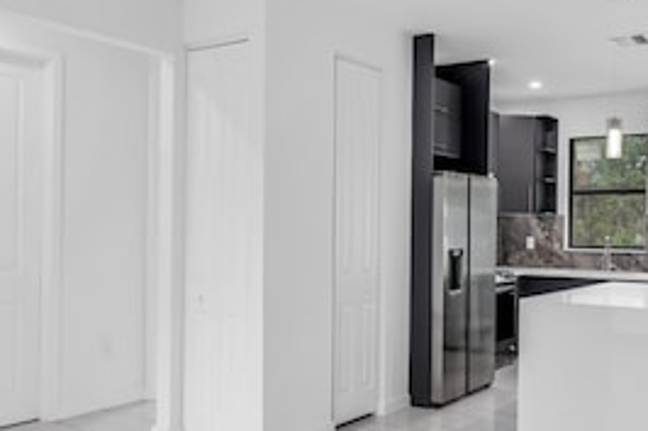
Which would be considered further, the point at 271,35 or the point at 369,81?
the point at 369,81

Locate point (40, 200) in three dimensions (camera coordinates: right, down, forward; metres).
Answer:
(-1.86, -0.09, 5.25)

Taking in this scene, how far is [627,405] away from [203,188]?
277 centimetres

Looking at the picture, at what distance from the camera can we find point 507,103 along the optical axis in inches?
318

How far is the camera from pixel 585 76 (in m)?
6.61

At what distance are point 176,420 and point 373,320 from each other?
4.65 ft

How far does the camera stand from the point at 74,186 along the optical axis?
17.5 feet

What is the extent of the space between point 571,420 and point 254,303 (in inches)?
76.3

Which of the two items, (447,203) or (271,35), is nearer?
(271,35)

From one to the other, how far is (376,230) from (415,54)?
1358mm

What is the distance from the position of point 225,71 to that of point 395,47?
4.51ft

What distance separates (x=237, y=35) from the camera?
4402mm

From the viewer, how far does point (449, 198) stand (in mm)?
5297

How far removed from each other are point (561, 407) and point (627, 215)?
3914 mm

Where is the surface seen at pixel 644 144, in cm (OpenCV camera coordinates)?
(328, -72, 718)

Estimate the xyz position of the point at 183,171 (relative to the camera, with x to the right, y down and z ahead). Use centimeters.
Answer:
(-83, -27, 470)

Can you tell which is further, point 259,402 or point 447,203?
point 447,203

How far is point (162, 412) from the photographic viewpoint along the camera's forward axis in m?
4.67

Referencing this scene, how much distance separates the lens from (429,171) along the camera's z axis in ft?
17.4

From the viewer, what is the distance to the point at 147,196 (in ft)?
18.9

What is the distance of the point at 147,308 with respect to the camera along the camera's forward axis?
5774 millimetres
